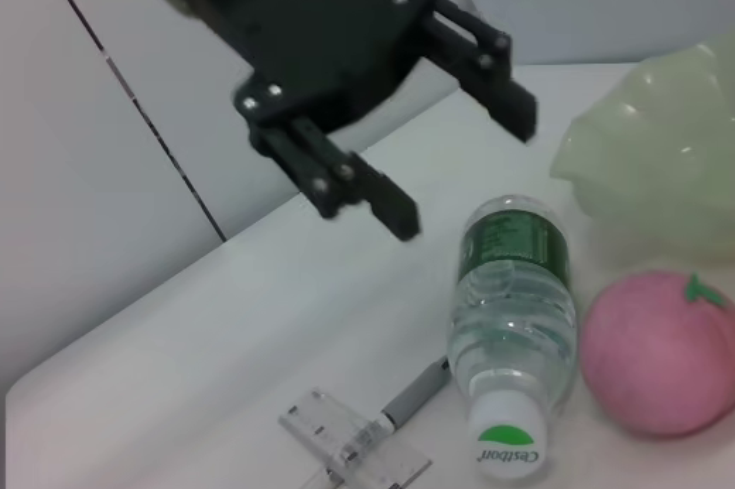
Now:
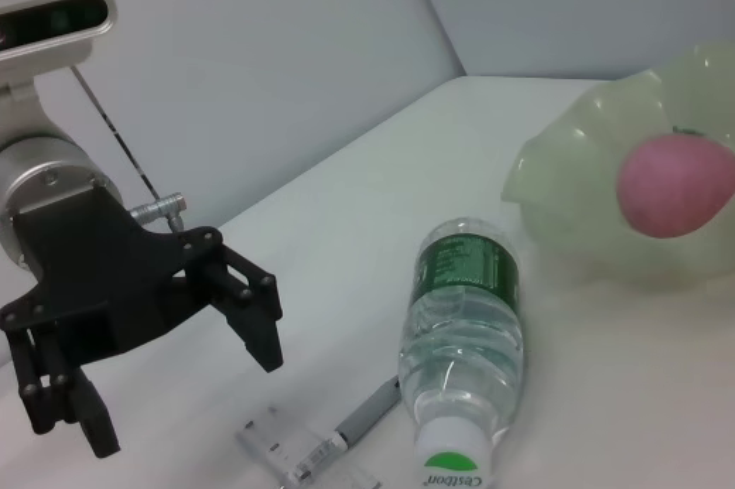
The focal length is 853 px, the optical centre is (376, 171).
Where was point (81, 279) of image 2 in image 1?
moved
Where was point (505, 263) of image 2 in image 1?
[554, 239]
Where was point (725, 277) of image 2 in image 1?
out of view
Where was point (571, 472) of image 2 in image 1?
[632, 449]
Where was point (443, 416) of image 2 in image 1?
[496, 390]
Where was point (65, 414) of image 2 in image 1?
moved
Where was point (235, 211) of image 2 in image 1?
[272, 205]
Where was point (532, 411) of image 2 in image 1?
[587, 389]
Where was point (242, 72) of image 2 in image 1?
hidden
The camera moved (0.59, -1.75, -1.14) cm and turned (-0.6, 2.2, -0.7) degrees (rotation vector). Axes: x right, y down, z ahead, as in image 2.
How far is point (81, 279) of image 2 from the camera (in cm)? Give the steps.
Same point in image 1: it moved, so can't triangulate
Depth by eye ≈ 36.6 cm
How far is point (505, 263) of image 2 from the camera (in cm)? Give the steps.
Same point in image 1: (554, 239)
Lens distortion: small
Without the rotation = (554, 239) rotated by (0.6, -2.2, 0.7) degrees = (519, 232)
Parallax in y = 232 − 263 = -31 px
Pixels from centre = 232 − 171 = 61 px
Depth = (focal length × move down − pixels from centre × move ahead) ÷ parallax = (853 × (-1.75) − 61 × (-1.14)) ÷ (-31) = (-1492.75 − (-69.54)) ÷ (-31) = -1423.21 ÷ (-31) = 45.9 cm
